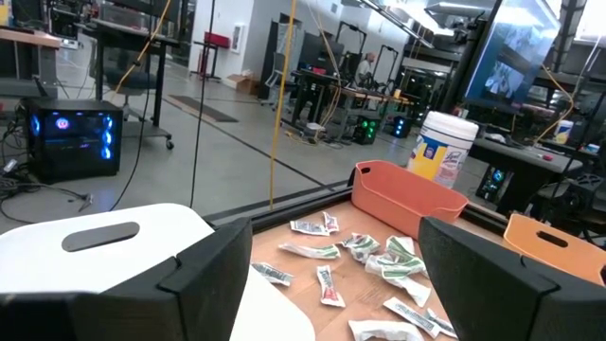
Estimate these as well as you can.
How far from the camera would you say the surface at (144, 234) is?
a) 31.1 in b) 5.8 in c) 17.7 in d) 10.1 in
d
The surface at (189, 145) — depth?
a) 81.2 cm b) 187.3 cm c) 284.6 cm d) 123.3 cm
c
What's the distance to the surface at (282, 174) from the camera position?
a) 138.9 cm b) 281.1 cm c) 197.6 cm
b
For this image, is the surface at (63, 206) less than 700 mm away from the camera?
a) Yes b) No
b
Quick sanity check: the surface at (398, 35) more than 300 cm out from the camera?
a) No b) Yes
b
